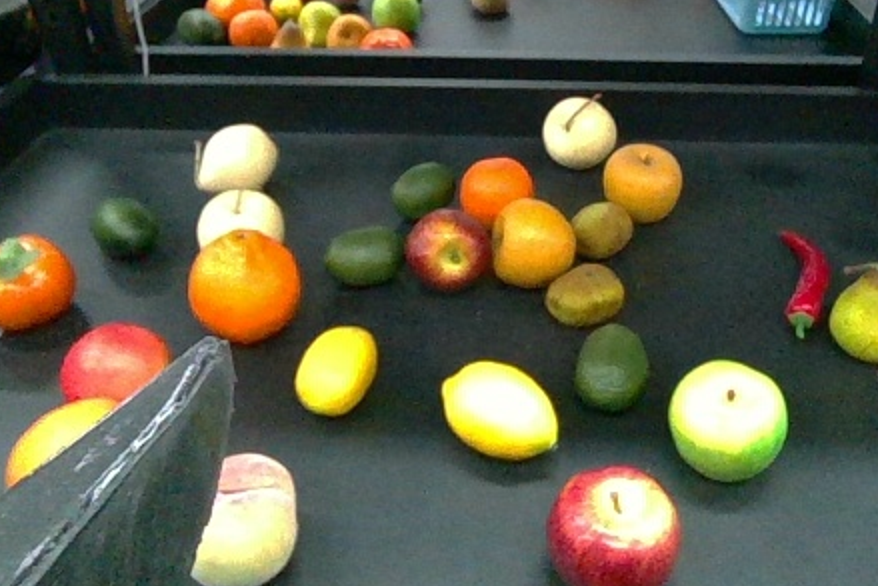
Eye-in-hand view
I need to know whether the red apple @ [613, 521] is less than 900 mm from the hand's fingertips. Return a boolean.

True

